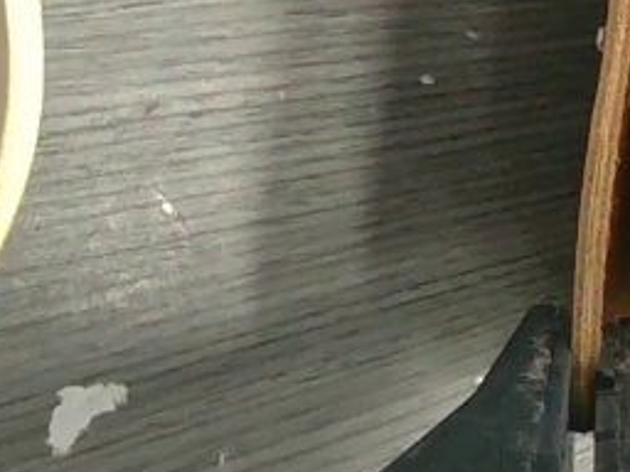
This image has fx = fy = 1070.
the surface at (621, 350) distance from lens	12.4 cm
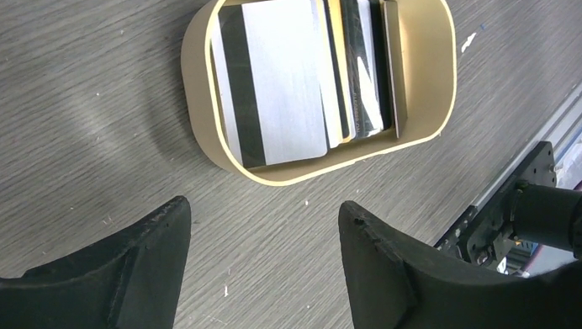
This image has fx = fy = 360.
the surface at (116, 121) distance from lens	17.5 cm
